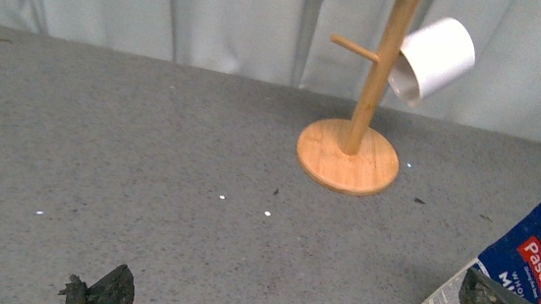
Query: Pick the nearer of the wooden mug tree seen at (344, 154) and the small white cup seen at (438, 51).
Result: The small white cup, it seems.
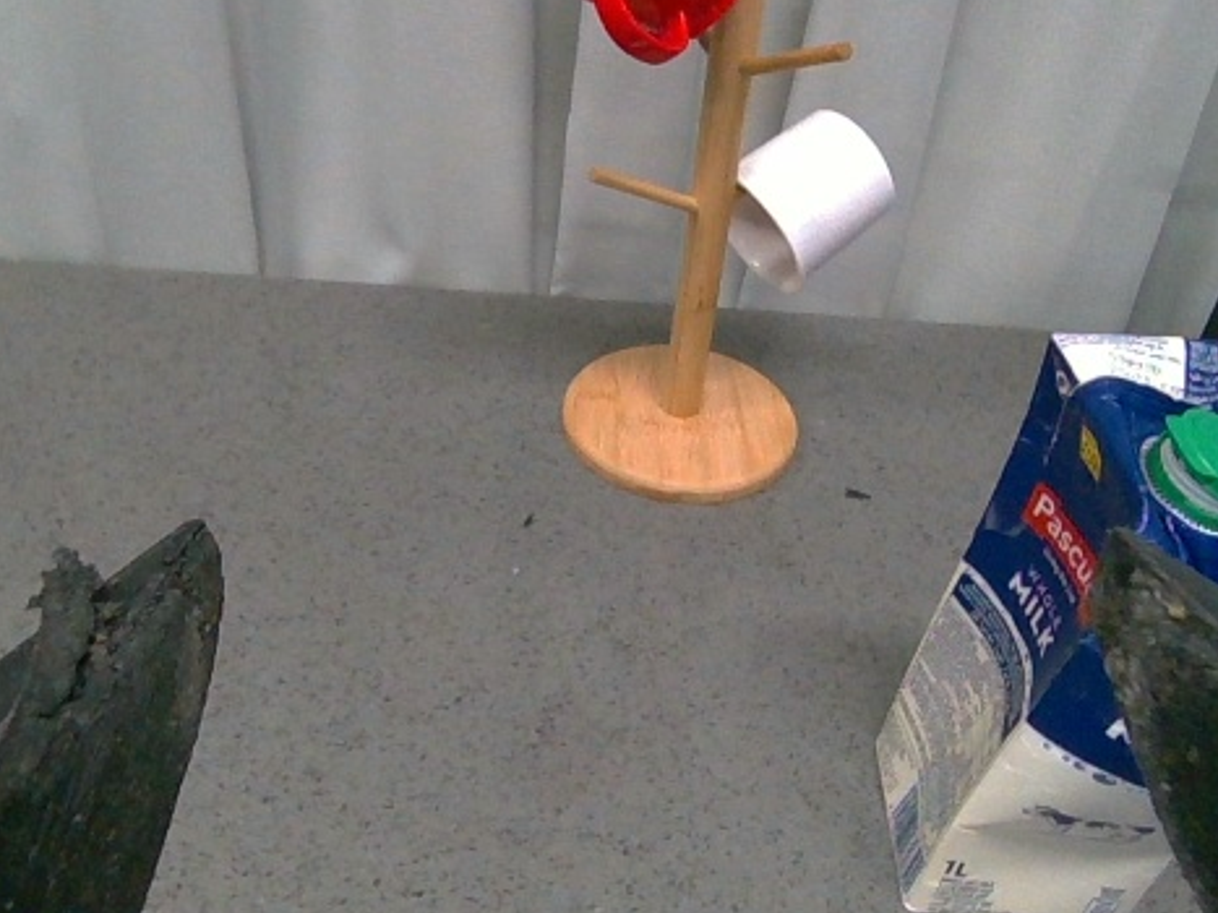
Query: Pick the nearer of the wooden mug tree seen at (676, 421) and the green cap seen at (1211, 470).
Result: The green cap, it seems.
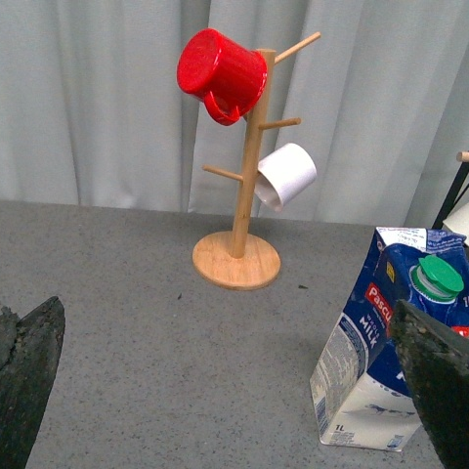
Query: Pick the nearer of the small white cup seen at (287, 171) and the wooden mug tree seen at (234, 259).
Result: The small white cup, it seems.
